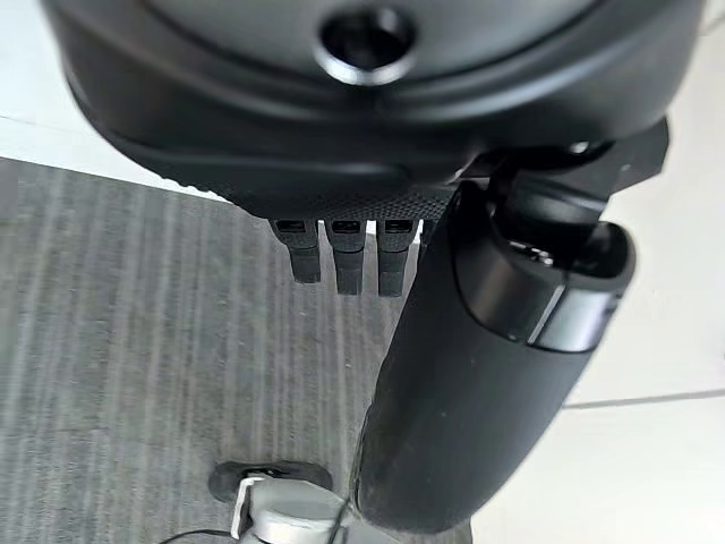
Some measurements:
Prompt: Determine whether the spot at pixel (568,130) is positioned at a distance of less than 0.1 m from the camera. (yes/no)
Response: yes

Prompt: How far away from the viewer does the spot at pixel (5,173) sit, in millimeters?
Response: ~514 mm

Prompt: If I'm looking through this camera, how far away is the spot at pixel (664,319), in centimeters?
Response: ~40.5 cm

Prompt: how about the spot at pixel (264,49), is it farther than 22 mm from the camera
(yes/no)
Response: yes

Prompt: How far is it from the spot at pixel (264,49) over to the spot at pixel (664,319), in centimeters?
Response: ~51.1 cm

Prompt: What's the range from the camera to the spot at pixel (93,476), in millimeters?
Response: ~462 mm

